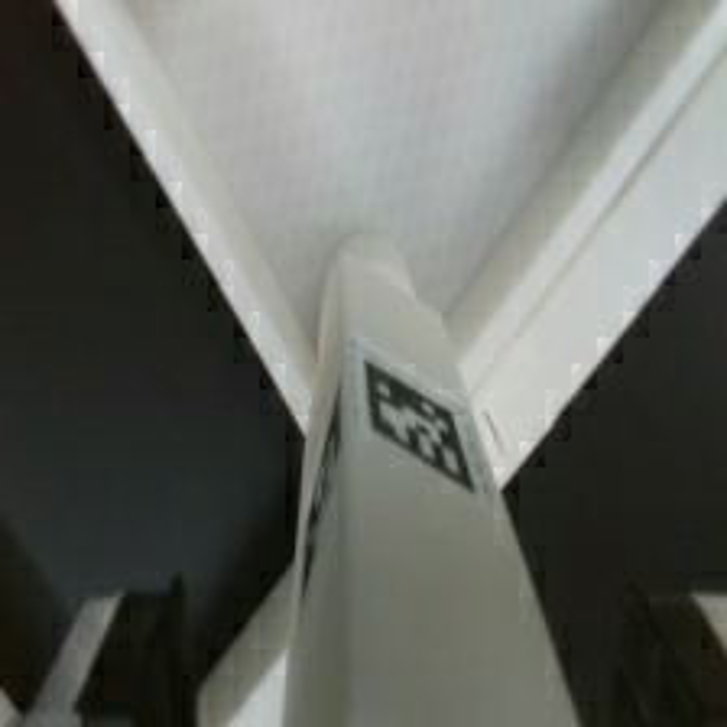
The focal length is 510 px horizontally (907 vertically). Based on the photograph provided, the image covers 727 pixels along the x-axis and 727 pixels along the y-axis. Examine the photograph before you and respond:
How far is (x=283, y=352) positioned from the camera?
0.154 meters

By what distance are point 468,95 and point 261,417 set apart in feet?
0.318

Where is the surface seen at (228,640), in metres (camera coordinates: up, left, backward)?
(-0.064, 0.056, -0.207)

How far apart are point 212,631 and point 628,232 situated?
0.171 m

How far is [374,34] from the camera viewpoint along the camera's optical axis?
16.4 cm

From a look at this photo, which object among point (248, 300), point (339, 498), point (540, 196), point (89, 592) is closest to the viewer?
point (339, 498)

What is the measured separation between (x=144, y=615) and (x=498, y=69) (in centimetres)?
14.1

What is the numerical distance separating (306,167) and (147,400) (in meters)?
0.075

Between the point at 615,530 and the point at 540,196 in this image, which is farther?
the point at 615,530

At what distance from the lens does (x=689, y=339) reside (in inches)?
7.66

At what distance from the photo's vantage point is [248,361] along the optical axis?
18.4 centimetres

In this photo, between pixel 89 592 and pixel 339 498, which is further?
pixel 89 592

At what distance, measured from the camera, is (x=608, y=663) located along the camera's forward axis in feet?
0.728

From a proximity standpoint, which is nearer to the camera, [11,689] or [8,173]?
[8,173]

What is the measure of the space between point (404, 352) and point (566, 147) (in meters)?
0.092

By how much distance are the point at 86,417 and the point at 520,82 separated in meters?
0.165

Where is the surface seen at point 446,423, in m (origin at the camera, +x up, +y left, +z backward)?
(-0.007, -0.016, -0.103)

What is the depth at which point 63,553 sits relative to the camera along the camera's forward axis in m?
0.194

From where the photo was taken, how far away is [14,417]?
0.182 meters

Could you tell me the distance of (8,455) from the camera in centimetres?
18.5

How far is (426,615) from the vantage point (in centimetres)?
6.5

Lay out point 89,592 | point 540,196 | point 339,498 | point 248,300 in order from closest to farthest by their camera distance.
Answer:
point 339,498, point 248,300, point 540,196, point 89,592

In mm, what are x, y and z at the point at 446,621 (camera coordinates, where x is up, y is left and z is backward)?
(-19, -10, -66)
